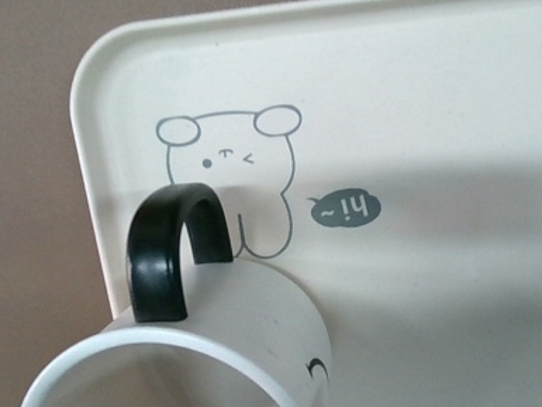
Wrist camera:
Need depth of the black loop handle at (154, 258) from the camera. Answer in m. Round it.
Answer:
The black loop handle at (154, 258) has a depth from the camera of 0.16 meters.
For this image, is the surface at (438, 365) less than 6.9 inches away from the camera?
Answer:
no
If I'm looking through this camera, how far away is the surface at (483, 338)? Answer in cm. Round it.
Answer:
The distance between the lens and the surface at (483, 338) is 22 centimeters.
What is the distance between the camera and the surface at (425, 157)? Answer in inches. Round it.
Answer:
Along the camera's viewing axis, the surface at (425, 157) is 8 inches out.
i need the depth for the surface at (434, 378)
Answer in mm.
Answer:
In camera coordinates, the surface at (434, 378) has a depth of 231 millimeters.
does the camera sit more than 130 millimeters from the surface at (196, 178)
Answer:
yes
